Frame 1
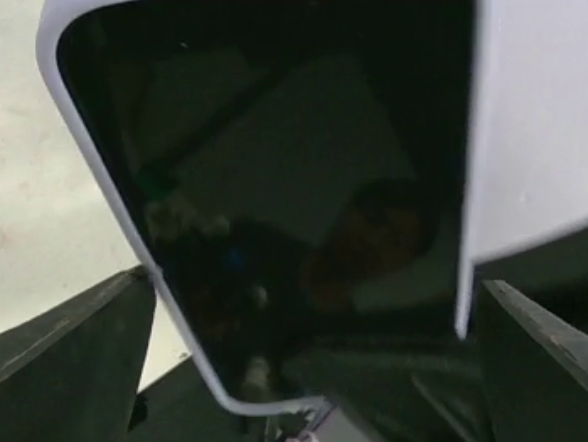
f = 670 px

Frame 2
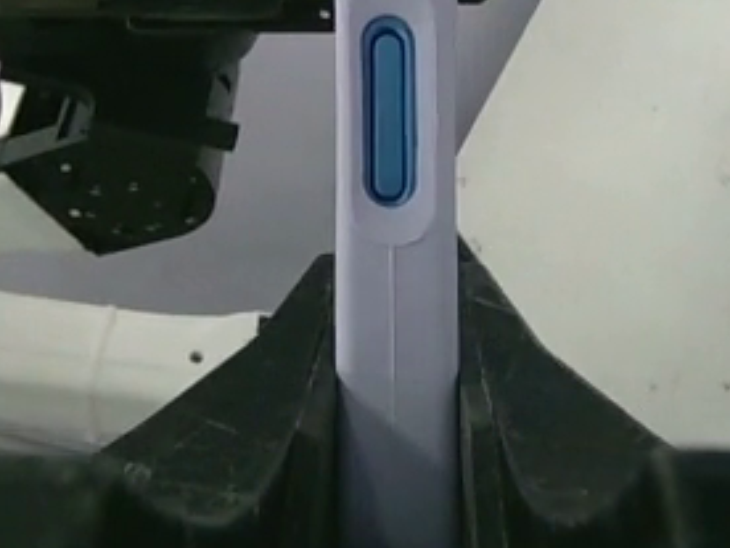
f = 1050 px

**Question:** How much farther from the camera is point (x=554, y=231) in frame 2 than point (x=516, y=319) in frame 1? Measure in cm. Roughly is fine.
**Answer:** 51

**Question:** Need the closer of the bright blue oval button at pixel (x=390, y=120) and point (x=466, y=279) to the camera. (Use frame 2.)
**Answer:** bright blue oval button at pixel (x=390, y=120)

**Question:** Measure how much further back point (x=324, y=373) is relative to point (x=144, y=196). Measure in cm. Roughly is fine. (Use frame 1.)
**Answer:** 5

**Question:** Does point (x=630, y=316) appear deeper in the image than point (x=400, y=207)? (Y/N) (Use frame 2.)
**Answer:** Y

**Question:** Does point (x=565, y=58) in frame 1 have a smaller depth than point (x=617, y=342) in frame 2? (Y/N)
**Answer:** N

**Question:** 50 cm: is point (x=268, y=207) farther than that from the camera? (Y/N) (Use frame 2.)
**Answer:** Y

